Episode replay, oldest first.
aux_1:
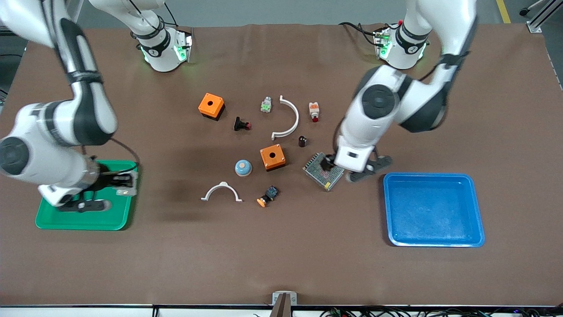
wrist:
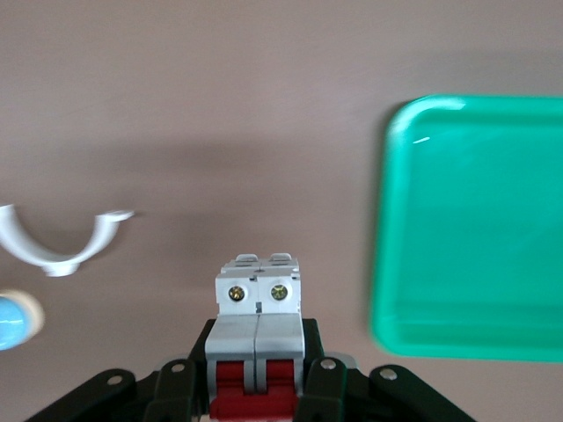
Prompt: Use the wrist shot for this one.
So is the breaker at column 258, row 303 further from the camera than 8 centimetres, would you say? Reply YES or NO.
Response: YES.

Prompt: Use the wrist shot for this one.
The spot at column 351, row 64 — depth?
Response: The camera's distance to the spot at column 351, row 64 comes out to 31.9 centimetres.

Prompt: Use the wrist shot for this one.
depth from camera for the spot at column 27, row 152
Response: The spot at column 27, row 152 lies at roughly 34.5 centimetres from the camera.

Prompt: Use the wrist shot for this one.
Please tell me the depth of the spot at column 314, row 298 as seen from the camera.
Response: The z-distance from the camera to the spot at column 314, row 298 is 37.4 centimetres.

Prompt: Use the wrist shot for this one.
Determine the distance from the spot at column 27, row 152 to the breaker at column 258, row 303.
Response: Straight-line distance, the spot at column 27, row 152 to the breaker at column 258, row 303: 33.6 centimetres.

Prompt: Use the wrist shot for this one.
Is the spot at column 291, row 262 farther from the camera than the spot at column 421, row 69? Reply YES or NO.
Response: NO.

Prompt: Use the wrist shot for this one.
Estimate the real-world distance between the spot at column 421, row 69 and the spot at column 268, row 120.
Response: Measured in 3D, the distance from the spot at column 421, row 69 to the spot at column 268, row 120 is 15.1 centimetres.

